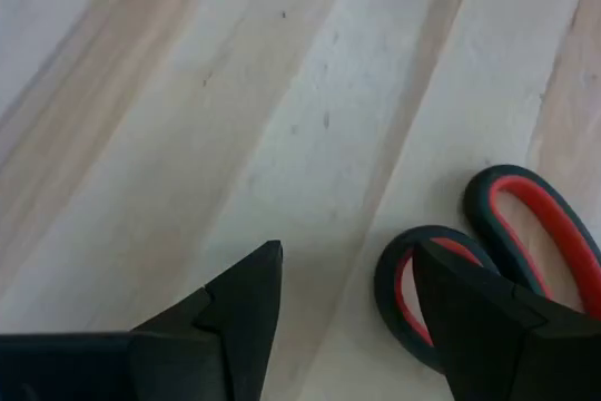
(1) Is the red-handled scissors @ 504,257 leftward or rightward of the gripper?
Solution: right
